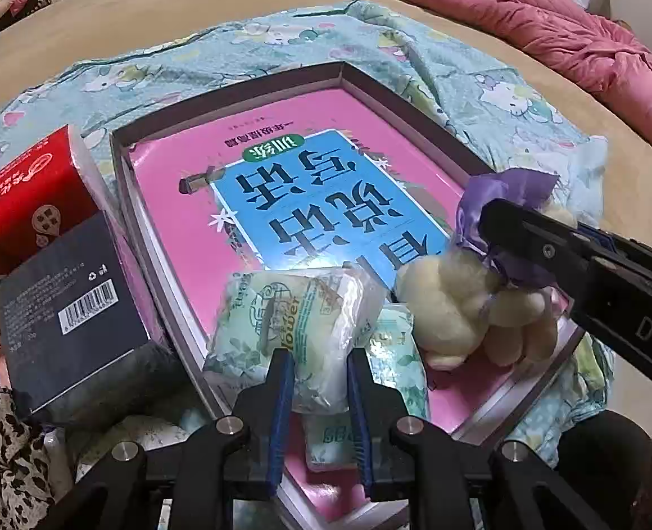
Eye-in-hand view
Can you see whether the shallow purple-rimmed box near (234,94) or the green-printed tissue pack near (291,327) is farther from the camera?
Answer: The shallow purple-rimmed box
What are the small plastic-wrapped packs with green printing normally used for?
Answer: They look like pocket tissues, which are normally used for wiping hands or the face.
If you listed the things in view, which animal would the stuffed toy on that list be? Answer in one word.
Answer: Bear
Less than 0.1 metres from the camera: is that where the point at (249,144) is? Write 1 for yes and 0 for no.
Answer: 0
What distance is there between the green-printed tissue pack near (291,327) and the dark carton near (66,305), in m?
Answer: Approximately 0.095 metres
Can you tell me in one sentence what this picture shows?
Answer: A black gripper reaches over a shallow box with a pink book, small plastic packs and a plush toy inside, set on patterned blue fabric beside a red box and a black box.
Can you see whether the point at (574,339) or the dark carton near (66,305) is farther from the camera?
Answer: The point at (574,339)
